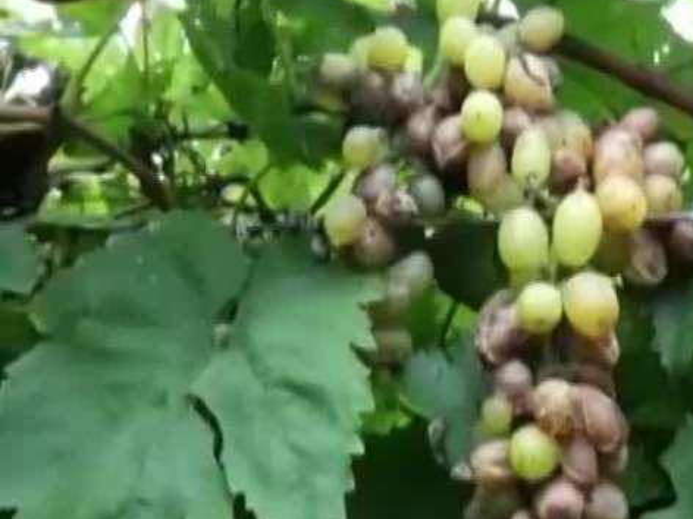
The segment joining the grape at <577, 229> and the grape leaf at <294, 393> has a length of 4 in.
